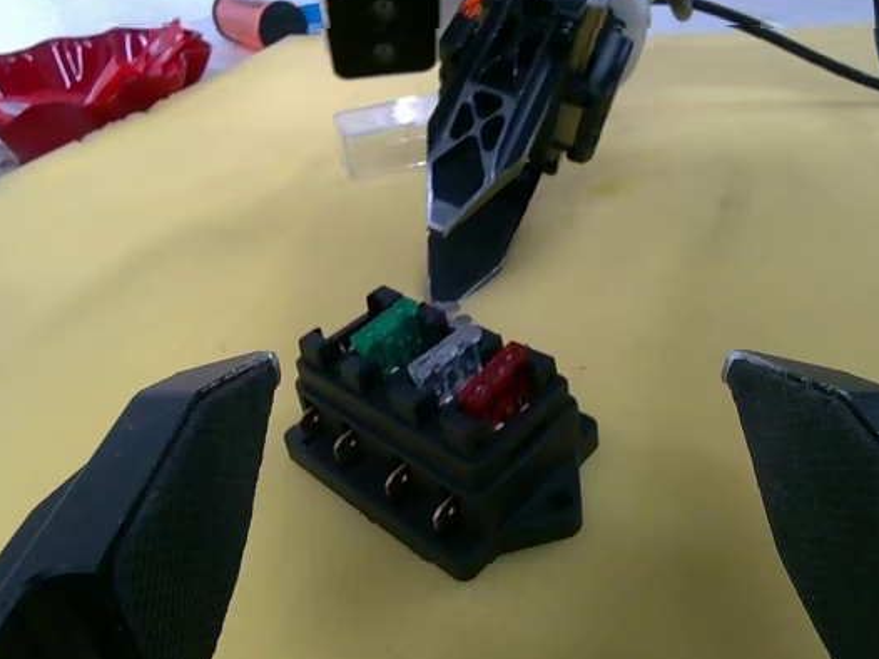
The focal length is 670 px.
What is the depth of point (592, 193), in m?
0.271
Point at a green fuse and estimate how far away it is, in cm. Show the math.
Pixel: (390, 340)
Edges: (368, 357), (417, 321)
Span in pixels = √((417 − 368)² + (357 − 321)²) = 61 px
Real span ≈ 1.4 cm
Distance from the camera = focal length × real span / span in pixels = 670 × 1.4 / 61 = 15.4 cm
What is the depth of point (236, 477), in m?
0.085
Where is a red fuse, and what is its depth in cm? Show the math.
Pixel: (497, 393)
Edges: (474, 416), (527, 362)
Span in pixels = √((527 − 474)² + (416 − 362)²) = 76 px
Real span ≈ 1.6 cm
Distance from the camera = focal length × real span / span in pixels = 670 × 1.6 / 76 = 14.1 cm
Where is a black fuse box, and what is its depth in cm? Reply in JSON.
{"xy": [467, 472], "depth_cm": 13.3}
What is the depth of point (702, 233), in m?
0.235
